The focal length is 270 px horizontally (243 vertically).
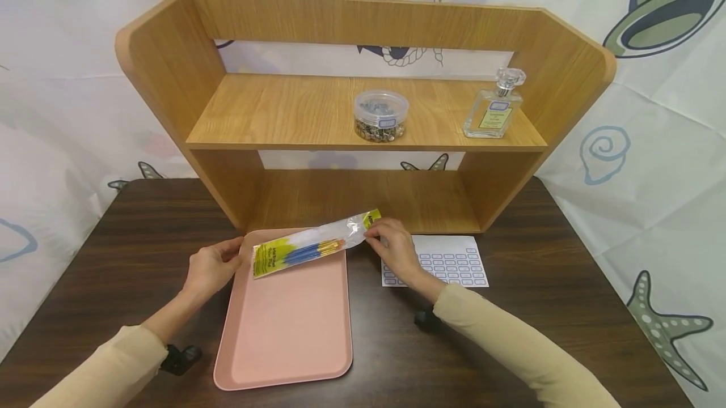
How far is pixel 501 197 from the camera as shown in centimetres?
51.1

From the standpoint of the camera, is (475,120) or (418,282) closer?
(475,120)

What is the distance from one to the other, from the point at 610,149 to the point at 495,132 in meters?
0.332

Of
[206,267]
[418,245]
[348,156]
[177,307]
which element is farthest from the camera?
[348,156]

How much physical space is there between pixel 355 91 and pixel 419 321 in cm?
42.3

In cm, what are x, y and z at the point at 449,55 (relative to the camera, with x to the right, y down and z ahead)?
(13.4, -28.4, 46.8)

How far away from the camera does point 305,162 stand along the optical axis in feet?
2.160

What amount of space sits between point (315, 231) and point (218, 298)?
203mm

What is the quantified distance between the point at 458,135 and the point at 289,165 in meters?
0.421

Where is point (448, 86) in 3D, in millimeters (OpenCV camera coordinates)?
(132, -225, 468)

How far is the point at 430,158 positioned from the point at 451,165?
57 mm

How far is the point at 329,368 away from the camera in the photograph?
40.3cm

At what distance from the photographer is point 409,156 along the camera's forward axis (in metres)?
0.678

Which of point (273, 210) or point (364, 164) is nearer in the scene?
point (273, 210)

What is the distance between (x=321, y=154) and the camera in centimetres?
64.9

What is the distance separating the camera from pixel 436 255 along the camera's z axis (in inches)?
21.51

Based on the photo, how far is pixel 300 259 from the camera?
49.0 centimetres

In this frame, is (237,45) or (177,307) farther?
(237,45)

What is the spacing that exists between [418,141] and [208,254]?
0.355 m

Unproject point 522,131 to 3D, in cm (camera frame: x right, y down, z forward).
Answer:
(21.8, -11.7, 39.2)

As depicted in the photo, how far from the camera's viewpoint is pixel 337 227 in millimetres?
522

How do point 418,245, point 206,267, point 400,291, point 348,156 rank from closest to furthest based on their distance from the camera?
point 206,267
point 400,291
point 418,245
point 348,156

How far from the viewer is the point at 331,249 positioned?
491mm
